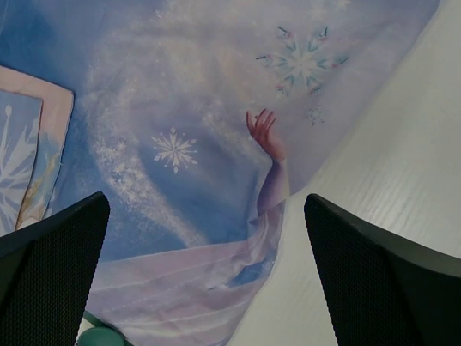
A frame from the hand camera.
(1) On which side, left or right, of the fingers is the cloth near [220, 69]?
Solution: right
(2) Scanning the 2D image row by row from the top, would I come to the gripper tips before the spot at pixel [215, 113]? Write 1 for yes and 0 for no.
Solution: 0
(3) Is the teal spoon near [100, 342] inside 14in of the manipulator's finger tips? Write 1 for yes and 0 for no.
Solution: 1
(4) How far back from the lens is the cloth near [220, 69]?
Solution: 11.3in
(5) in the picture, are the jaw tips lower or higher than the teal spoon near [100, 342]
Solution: higher
